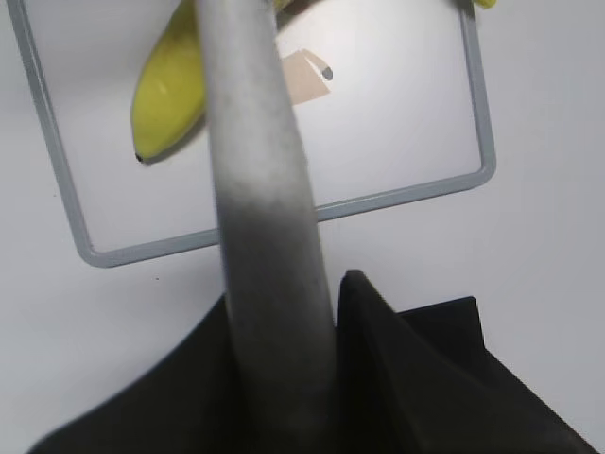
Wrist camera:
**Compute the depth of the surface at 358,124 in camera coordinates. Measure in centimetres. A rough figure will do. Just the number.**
23

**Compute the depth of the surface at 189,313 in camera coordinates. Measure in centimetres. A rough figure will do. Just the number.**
25

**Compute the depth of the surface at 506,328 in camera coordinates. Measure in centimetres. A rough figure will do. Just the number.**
25

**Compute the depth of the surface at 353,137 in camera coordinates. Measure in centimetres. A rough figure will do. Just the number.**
23

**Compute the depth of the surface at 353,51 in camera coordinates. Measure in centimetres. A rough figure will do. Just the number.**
23

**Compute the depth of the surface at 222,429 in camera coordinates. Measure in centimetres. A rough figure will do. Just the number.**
7

